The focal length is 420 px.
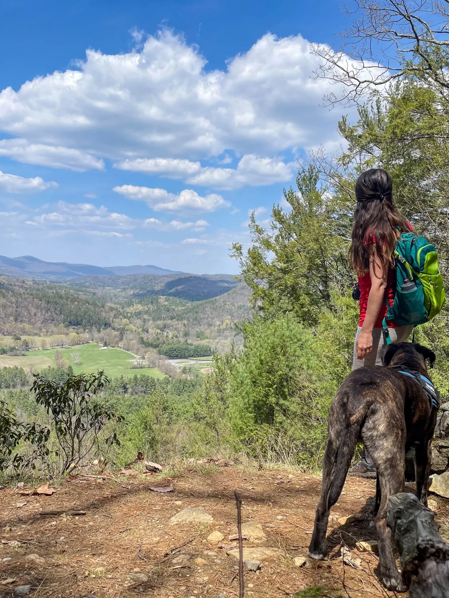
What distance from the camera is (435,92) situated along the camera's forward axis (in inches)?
515

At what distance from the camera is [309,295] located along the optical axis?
84.5 ft

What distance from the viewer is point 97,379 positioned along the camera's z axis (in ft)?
23.8

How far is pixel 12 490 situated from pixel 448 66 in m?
15.2

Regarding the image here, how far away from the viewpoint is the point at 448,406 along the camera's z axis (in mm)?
4893

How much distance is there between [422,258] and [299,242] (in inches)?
824

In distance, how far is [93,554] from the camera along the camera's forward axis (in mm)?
2805

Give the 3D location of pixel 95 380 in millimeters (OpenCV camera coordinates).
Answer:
(-2223, 1414, 7218)

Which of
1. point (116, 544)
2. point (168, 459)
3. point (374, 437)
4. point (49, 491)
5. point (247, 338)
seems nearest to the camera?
point (374, 437)

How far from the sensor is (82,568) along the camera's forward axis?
2574 mm

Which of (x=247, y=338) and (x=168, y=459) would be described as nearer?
(x=168, y=459)

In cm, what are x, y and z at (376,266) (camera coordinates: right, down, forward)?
(116, -24, 322)

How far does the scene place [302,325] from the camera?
20044 mm

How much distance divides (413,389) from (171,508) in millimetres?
2360

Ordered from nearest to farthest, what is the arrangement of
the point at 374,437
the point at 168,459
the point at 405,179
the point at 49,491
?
the point at 374,437 → the point at 49,491 → the point at 168,459 → the point at 405,179

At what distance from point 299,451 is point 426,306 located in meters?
11.9

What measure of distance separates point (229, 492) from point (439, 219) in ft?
34.3

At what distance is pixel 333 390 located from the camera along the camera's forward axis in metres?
15.2

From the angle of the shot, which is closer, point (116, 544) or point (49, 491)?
point (116, 544)

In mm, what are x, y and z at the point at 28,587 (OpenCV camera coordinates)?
(-1101, 1624, 2330)

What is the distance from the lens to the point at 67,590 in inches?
91.2

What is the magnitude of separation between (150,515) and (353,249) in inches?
109

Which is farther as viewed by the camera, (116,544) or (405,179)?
(405,179)
